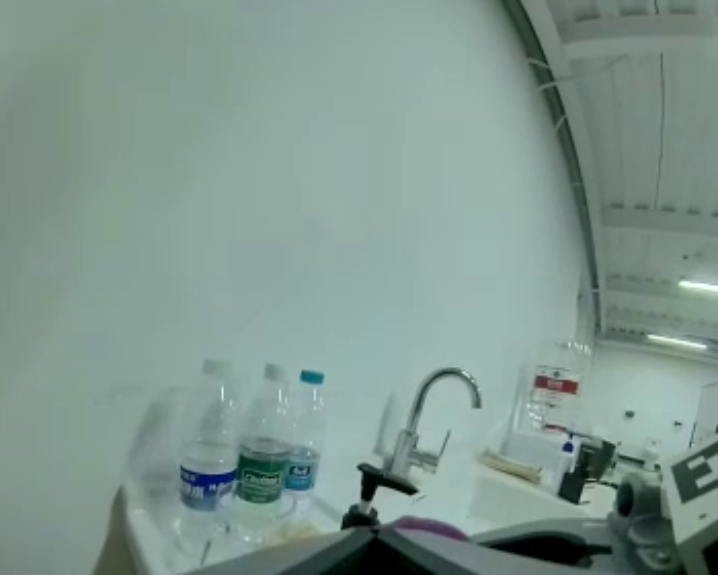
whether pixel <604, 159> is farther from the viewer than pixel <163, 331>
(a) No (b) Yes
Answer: b
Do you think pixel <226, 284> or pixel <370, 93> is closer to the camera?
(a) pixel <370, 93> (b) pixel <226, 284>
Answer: b
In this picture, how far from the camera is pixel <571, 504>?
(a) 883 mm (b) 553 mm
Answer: b
